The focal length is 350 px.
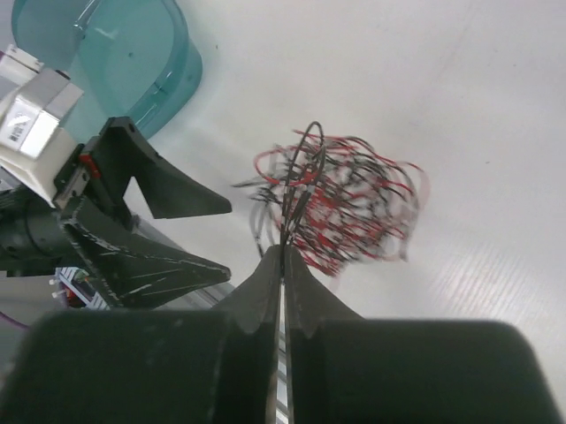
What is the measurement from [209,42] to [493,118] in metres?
0.387

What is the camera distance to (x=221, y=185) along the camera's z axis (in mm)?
461

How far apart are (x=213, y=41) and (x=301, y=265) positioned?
18.77 inches

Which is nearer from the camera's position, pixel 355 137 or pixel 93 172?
pixel 93 172

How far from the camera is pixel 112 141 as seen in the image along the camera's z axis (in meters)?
0.268

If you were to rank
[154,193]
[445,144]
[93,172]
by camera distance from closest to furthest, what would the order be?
[93,172], [154,193], [445,144]

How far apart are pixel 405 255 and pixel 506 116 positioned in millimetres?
170

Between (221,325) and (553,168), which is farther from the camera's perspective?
(553,168)

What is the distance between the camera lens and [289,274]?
108 millimetres

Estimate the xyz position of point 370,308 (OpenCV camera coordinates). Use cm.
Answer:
(9.2, 9.8, 36.8)

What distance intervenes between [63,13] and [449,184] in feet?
2.211

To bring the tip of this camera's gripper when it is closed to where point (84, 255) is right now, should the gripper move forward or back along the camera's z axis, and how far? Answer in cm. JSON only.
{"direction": "forward", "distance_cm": 6.1}

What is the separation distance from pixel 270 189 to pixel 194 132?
152 mm

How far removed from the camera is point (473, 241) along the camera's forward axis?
1.105 feet

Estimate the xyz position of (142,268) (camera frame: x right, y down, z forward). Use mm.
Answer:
(-98, 36, 239)

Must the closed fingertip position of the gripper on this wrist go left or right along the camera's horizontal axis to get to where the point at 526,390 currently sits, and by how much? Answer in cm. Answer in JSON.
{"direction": "right", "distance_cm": 2.2}

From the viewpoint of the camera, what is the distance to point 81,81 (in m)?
0.598

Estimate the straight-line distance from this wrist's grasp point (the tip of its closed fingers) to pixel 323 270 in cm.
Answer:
25.1

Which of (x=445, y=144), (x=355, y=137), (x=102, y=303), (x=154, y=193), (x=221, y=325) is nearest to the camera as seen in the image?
(x=221, y=325)

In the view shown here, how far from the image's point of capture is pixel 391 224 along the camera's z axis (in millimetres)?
369

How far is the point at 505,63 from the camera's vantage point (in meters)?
0.345

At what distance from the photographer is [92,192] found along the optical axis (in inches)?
9.89

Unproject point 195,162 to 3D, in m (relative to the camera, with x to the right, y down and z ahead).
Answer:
(-0.123, -0.076, 0.482)

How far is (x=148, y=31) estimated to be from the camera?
0.548 metres

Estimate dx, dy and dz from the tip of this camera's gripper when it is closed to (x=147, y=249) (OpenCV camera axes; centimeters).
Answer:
(-9.0, 0.4, 8.0)

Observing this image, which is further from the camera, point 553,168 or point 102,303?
point 102,303

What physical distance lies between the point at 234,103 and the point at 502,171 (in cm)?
32.9
